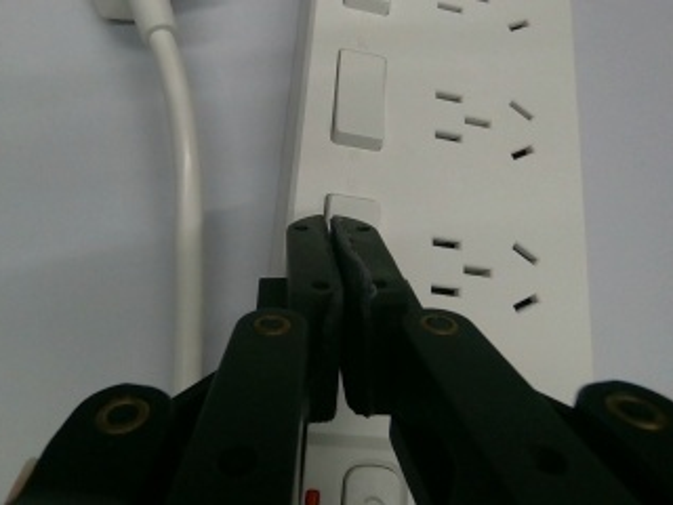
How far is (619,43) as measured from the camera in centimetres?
18.7

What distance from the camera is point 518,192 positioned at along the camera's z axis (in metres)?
0.13

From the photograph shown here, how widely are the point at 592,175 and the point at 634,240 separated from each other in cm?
2.6

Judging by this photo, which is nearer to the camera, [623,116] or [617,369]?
[617,369]

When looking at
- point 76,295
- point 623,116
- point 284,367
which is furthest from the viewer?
point 623,116

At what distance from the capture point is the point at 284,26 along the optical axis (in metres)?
0.15

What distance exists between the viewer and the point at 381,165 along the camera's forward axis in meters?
0.12

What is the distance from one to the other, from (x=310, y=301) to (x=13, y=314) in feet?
0.29

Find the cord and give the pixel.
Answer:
(186, 211)

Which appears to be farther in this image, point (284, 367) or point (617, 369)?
point (617, 369)

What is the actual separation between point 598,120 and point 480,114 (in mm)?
66

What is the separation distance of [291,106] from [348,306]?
7.6 cm

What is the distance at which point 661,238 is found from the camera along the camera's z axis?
16.9cm

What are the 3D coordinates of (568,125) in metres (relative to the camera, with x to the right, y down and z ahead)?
(0.070, -0.039, 0.144)

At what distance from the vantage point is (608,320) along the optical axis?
0.16 meters

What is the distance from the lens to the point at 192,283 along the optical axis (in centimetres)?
11.1

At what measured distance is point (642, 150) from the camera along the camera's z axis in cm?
17.6

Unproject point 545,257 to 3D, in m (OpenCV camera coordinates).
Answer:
(0.057, 0.001, 0.130)

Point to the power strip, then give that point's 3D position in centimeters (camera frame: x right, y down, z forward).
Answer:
(482, 179), at (4.0, -2.0, 13.1)
